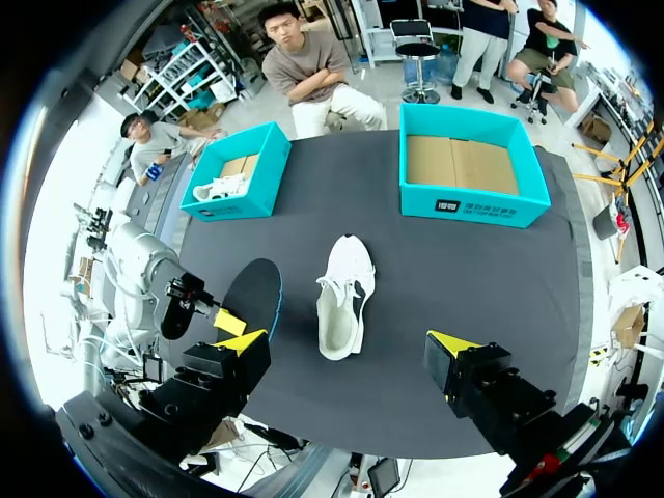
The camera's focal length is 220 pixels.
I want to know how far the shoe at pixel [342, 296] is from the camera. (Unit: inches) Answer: 15.9 in.
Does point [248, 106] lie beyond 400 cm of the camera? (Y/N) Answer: N.
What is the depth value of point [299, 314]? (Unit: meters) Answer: 0.549 m.
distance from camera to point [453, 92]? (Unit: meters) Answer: 1.502 m.
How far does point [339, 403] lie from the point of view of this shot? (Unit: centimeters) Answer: 46.2 cm.
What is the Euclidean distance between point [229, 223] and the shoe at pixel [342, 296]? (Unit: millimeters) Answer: 546 mm.
